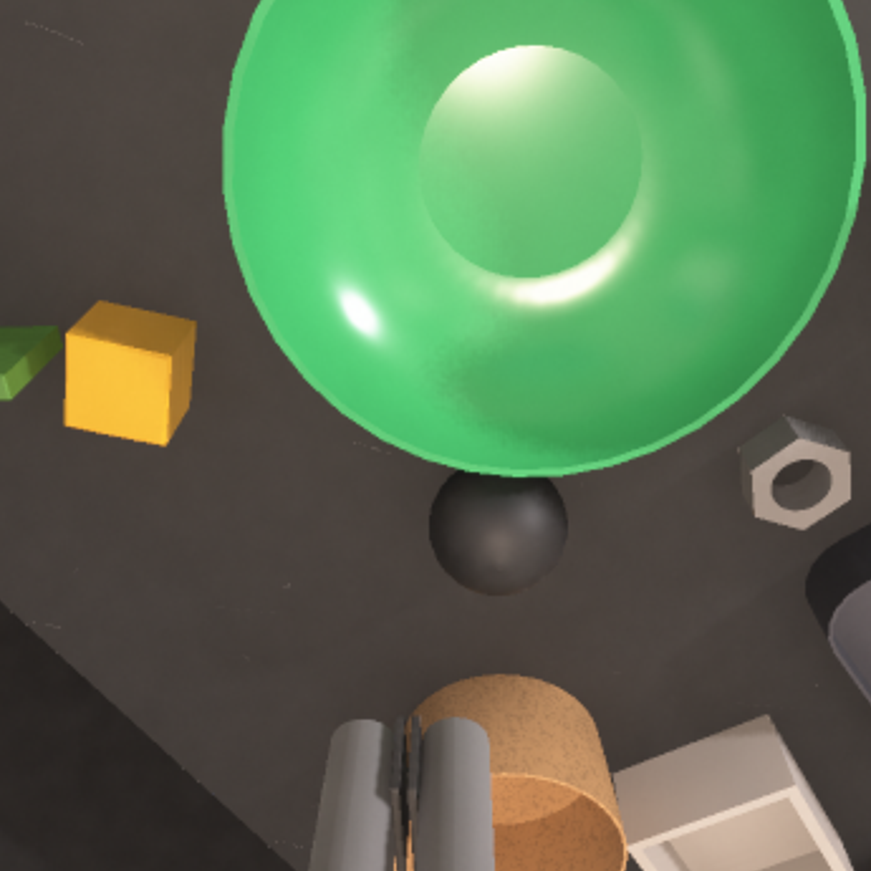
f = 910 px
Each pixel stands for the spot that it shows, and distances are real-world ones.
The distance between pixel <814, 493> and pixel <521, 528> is 0.130 m.
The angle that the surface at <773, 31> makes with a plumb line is 39°.
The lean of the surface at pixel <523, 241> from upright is 90°.
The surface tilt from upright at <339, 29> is 47°.
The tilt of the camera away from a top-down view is 27°.
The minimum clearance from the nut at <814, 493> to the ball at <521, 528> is 0.076 m.
